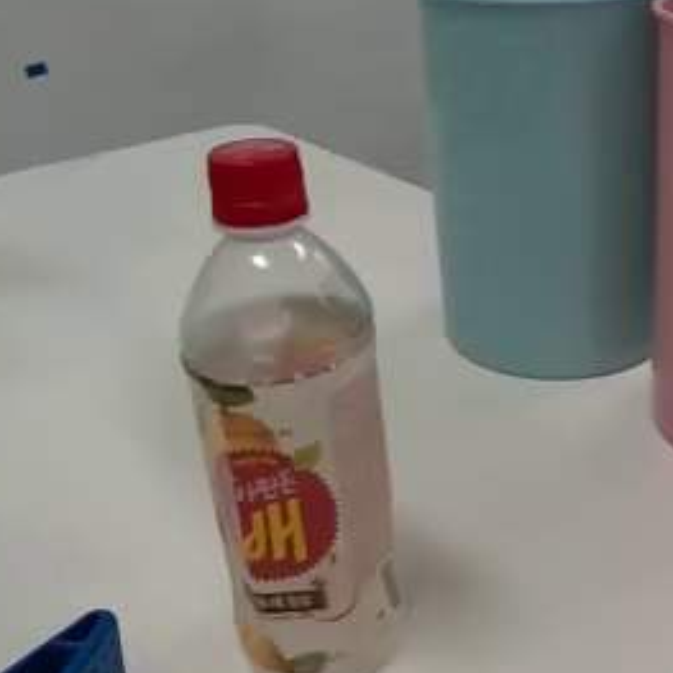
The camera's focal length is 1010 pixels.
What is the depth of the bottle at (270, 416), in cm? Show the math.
Real size ≈ 6.4 cm
Edges: (197, 424), (381, 406)
Size in the image = sqrt((381 - 197)^2 + (424 - 406)^2) = 185 px
Distance from the camera = focal length * real size / size in the image = 1010 * 6.4 / 185 = 34.9 cm
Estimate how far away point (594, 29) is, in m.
0.506
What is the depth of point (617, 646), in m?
0.411
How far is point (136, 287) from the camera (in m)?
0.746
